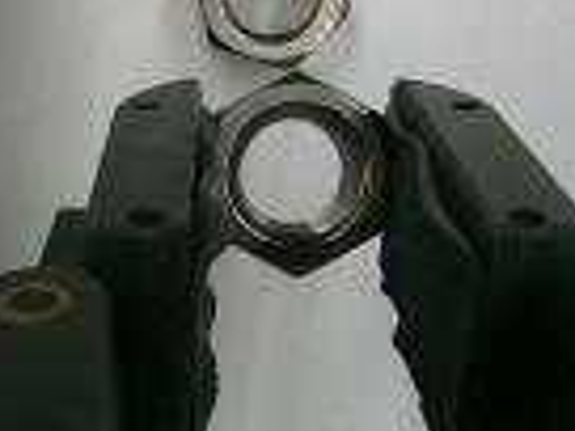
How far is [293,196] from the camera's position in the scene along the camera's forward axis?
0.148 meters

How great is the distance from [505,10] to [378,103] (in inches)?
1.02

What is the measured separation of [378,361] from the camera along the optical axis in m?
0.157

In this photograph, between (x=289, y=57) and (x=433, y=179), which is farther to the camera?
(x=289, y=57)

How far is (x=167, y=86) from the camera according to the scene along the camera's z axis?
0.387 feet

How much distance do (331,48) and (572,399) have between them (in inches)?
3.19

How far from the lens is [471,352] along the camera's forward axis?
8.4 centimetres

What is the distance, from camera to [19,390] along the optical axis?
0.214ft

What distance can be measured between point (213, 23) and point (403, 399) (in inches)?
2.82

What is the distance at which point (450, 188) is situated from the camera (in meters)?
0.092

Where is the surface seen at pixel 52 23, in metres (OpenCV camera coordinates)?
(-0.037, -0.030, 0.142)

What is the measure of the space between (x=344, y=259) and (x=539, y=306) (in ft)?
0.239

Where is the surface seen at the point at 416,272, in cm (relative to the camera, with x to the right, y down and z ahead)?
(1.3, 0.6, 9.7)

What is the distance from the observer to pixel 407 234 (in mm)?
100

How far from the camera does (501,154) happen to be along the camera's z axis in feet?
0.309

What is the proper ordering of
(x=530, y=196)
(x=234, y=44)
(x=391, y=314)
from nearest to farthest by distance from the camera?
(x=530, y=196)
(x=234, y=44)
(x=391, y=314)

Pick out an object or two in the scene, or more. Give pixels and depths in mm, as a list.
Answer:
- shiny steel hexagonal nut (302, 179): 148 mm

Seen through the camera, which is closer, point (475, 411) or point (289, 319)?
point (475, 411)
